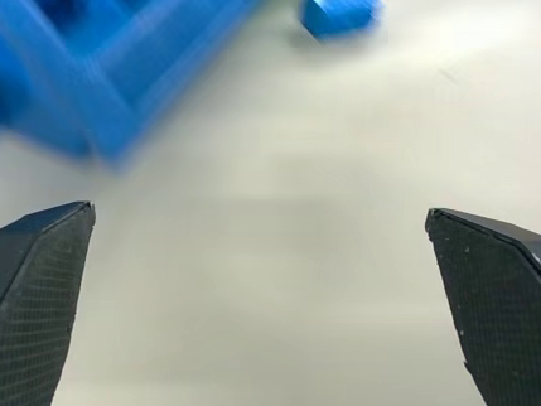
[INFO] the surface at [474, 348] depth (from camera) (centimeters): 8.8
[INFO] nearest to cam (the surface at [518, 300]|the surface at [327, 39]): surface at [518, 300]
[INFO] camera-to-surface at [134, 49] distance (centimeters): 15.9
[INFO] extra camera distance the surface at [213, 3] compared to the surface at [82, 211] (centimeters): 9.9
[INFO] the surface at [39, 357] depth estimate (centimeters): 7.1
